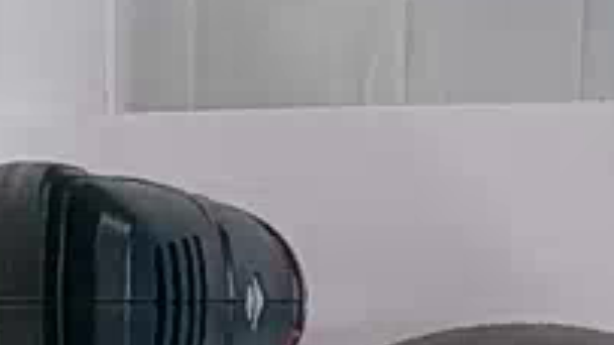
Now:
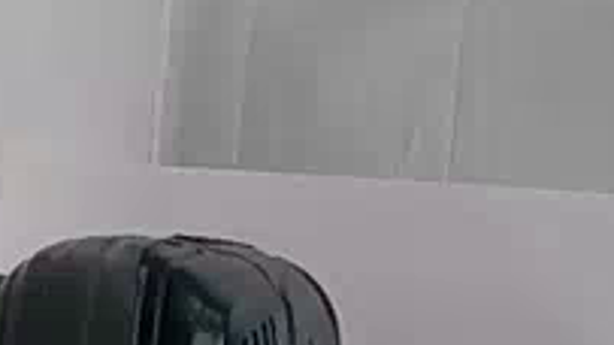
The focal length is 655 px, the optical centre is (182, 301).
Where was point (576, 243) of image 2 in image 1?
[492, 152]
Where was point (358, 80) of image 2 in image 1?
[307, 17]
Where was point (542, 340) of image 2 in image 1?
[467, 249]
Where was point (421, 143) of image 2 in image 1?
[375, 76]
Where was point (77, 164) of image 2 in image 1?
[7, 118]
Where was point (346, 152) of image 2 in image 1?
[301, 92]
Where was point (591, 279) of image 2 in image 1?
[509, 186]
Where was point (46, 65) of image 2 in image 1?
out of view
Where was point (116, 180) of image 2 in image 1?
[46, 130]
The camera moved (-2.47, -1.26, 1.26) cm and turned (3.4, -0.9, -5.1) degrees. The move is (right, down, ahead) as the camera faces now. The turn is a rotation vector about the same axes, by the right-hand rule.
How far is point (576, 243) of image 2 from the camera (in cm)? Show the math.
Match in image 1: (492, 152)
Lens distortion: small
With the camera's turn undone = (492, 152) rotated by (-3.4, 0.9, 5.1) degrees = (512, 220)
Disparity in x = 512 - 576 = -64 px
Pixels from centre = 512 - 182 = 330 px
Depth = (focal length × move right - pixels from centre × move ahead) / disparity = (655 × (-2.47) - 330 × 1.26) / (-64) = (-1617.85 - 415.8) / (-64) = -2033.65 / (-64) = 31.8 cm
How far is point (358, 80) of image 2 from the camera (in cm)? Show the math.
Match in image 1: (307, 17)
Lens distortion: small
With the camera's turn undone = (307, 17) rotated by (-3.4, 0.9, 5.1) degrees = (337, 73)
Disparity in x = 337 - 358 = -21 px
Pixels from centre = 337 - 182 = 155 px
Depth = (focal length × move right - pixels from centre × move ahead) / disparity = (655 × (-2.47) - 155 × 1.26) / (-21) = (-1617.85 - 195.3) / (-21) = -1813.15 / (-21) = 86.3 cm
